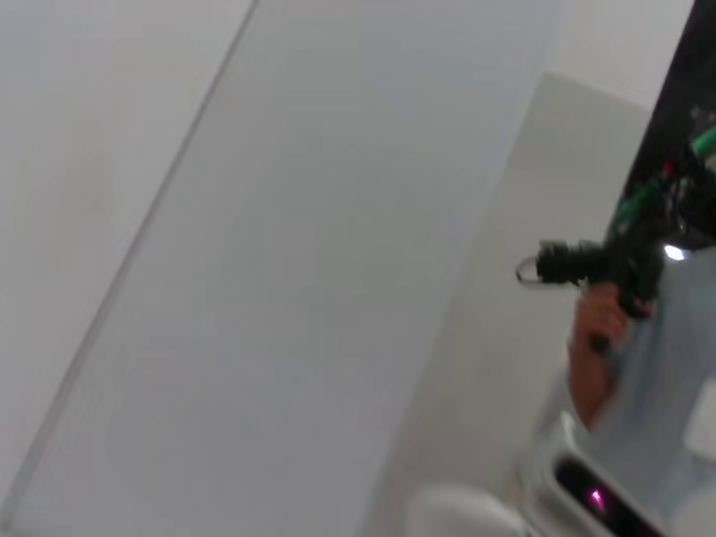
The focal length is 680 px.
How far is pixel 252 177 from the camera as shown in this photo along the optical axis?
2.785 ft

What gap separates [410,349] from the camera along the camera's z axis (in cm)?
83.6

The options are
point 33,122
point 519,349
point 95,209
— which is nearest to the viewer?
point 33,122

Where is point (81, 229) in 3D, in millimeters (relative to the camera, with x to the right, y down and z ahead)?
(-276, -43, 703)

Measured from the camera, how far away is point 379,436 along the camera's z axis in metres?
0.820

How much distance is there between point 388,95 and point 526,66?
186 millimetres

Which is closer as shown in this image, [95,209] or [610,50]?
[95,209]

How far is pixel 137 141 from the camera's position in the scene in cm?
73.7

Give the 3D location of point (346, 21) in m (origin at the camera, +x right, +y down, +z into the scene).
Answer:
(-0.006, -0.320, 0.878)

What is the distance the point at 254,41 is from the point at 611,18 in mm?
1411

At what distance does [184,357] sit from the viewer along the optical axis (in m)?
0.819

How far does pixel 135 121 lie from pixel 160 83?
0.052m

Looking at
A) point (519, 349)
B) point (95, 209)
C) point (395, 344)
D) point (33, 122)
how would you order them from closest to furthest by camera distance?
1. point (33, 122)
2. point (95, 209)
3. point (395, 344)
4. point (519, 349)

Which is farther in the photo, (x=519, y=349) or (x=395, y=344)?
(x=519, y=349)

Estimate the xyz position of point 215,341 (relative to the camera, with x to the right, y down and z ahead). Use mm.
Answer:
(-163, 85, 823)

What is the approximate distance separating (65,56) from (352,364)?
1.499ft

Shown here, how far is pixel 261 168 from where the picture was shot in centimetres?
85.1

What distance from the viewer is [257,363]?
82.2cm

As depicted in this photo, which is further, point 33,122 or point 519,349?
point 519,349

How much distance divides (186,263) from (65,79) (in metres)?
0.296

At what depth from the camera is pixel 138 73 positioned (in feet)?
2.247

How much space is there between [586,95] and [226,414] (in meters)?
1.487

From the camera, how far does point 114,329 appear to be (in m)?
0.821
